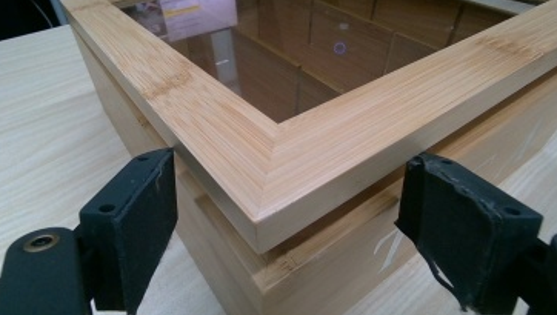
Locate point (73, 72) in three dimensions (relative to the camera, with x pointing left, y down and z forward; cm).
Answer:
(19.9, -8.2, 31.1)

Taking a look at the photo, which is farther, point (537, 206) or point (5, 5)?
point (5, 5)

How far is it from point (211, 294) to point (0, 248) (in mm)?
121

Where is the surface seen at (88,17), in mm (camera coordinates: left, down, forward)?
(112, -82, 188)

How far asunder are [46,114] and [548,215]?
355 mm

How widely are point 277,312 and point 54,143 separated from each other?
0.224 meters

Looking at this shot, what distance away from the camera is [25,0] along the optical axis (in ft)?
5.286

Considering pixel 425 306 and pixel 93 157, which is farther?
pixel 93 157

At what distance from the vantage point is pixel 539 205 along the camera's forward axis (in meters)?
0.201

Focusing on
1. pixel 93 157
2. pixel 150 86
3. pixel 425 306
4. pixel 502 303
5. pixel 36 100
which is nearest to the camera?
pixel 502 303

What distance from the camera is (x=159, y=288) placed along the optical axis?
0.523ft

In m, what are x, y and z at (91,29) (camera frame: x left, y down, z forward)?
(0.101, -0.069, 0.173)

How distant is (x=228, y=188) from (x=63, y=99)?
274 millimetres

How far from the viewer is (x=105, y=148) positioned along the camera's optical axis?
0.761 ft

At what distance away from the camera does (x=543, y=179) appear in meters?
0.216

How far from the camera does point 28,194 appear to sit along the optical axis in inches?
7.89

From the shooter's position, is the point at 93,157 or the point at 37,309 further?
the point at 93,157

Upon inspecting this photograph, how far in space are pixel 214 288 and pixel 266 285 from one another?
82mm

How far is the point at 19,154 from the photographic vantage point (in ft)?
0.743

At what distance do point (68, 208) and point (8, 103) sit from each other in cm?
15.4

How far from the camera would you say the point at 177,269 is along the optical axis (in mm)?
167

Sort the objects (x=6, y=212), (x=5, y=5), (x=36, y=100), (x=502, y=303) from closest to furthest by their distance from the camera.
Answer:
(x=502, y=303) < (x=6, y=212) < (x=36, y=100) < (x=5, y=5)

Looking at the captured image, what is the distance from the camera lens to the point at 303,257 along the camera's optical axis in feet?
0.280
